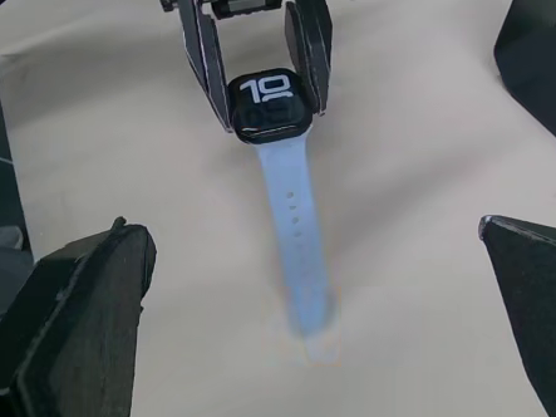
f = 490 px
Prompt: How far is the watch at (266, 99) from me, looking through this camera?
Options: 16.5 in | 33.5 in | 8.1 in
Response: 8.1 in

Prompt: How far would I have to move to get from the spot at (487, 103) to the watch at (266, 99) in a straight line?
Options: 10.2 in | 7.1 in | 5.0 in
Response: 7.1 in

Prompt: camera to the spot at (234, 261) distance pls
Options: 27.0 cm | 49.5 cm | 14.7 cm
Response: 27.0 cm

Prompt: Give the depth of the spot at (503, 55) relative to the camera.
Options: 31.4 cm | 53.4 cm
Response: 31.4 cm

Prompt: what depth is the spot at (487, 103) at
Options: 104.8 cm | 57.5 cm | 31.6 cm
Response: 31.6 cm

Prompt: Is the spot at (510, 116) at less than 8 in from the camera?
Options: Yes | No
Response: No

